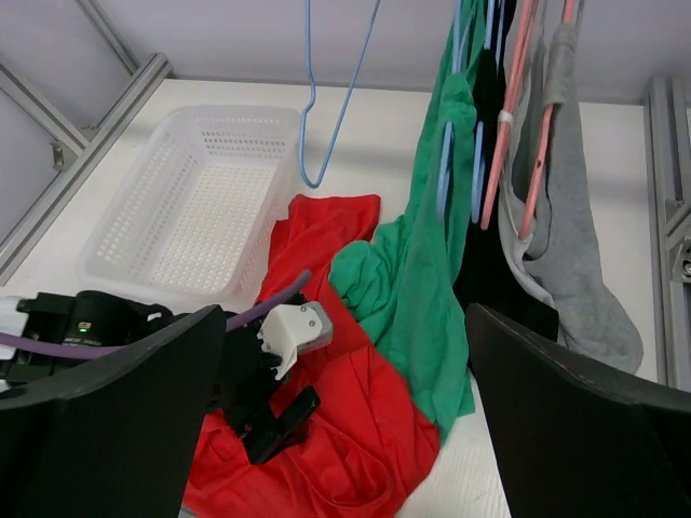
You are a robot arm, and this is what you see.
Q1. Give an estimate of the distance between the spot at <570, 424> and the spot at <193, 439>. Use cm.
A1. 9.9

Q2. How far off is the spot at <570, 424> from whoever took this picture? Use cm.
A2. 8.2

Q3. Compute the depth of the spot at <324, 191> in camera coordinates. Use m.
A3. 0.717

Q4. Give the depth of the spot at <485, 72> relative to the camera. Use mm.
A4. 371

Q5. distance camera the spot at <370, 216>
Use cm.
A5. 65.1

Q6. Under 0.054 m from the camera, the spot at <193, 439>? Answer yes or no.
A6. No

